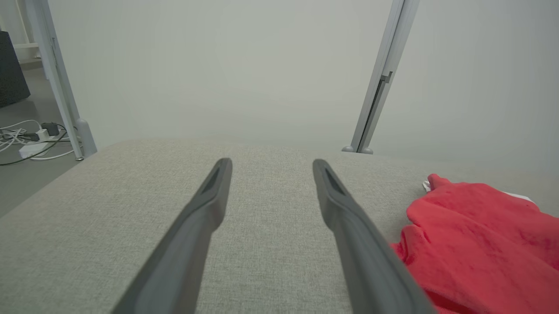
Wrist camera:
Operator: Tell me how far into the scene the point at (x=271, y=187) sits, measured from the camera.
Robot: Approx. 0.314 m.
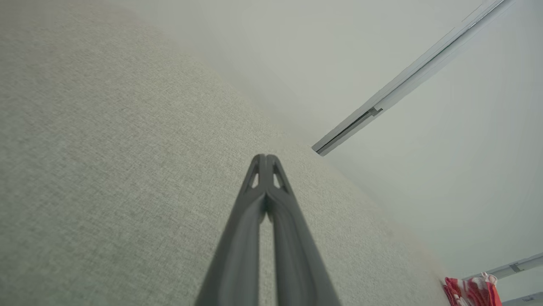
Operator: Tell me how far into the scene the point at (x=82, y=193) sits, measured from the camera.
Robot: Approx. 0.138 m.
